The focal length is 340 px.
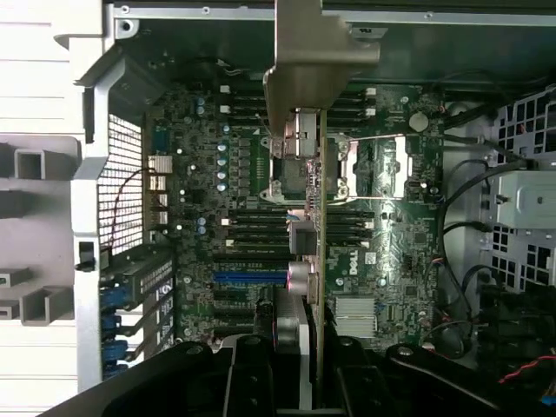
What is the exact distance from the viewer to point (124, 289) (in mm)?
256

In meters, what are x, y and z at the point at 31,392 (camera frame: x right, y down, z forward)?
(-0.287, 0.211, 0.396)

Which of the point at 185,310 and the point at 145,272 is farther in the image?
the point at 185,310

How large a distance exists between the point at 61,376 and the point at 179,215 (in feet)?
0.791

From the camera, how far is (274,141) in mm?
356

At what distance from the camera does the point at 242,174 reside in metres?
0.357

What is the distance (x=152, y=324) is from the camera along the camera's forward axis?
308 millimetres

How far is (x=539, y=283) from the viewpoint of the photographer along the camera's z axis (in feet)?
1.009

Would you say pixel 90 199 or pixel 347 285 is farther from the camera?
pixel 347 285

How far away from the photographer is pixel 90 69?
0.703 ft

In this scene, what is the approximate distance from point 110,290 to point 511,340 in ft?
1.114

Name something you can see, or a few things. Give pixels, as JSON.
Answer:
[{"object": "processor socket", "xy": [301, 174]}]

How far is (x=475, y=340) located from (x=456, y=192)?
0.520 feet

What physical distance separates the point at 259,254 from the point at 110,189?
0.535 feet

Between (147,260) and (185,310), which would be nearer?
(147,260)

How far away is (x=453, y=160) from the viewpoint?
36.9 centimetres

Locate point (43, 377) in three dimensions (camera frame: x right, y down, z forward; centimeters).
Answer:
(-27.4, 19.3, 39.5)

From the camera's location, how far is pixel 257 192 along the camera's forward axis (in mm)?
364
